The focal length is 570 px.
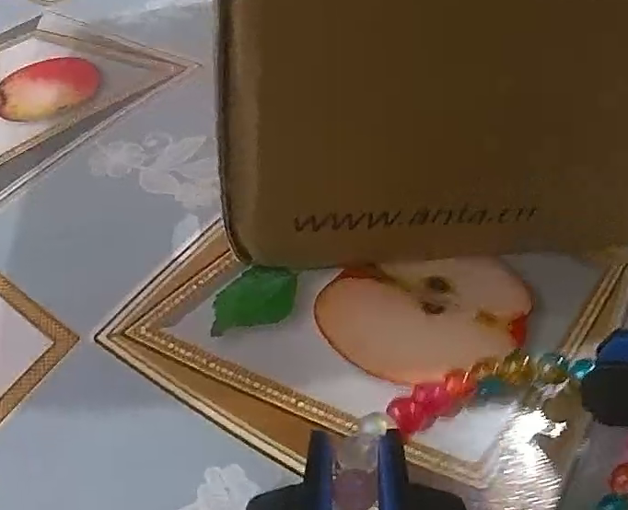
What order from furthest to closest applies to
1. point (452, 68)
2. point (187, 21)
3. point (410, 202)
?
point (187, 21) > point (410, 202) > point (452, 68)

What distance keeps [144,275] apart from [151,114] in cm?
8.8

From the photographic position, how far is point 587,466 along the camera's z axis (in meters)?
0.14

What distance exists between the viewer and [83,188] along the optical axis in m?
0.20

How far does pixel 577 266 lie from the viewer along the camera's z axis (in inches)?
7.50

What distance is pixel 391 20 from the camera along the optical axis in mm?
118

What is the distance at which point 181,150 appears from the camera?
8.47 inches

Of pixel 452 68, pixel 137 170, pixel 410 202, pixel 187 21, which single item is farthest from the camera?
pixel 187 21

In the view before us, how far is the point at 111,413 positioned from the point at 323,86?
100 mm

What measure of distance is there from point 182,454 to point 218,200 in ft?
0.31

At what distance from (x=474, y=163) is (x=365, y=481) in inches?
3.66

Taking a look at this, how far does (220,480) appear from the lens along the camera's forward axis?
13.2 centimetres

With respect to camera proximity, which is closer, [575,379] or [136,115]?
[575,379]

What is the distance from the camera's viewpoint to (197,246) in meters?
0.18

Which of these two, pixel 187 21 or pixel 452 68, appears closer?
pixel 452 68

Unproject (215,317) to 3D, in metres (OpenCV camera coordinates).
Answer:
(-0.029, 0.018, 0.165)

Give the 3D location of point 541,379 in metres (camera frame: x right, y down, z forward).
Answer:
(0.068, 0.037, 0.156)

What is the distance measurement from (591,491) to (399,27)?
0.13m

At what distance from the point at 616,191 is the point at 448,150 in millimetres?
72

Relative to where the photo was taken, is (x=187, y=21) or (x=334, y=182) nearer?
(x=334, y=182)

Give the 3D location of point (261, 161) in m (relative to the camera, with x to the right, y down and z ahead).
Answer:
(-0.014, -0.024, 0.144)

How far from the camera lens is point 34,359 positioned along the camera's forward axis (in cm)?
15.0

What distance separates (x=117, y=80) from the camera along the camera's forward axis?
248 mm
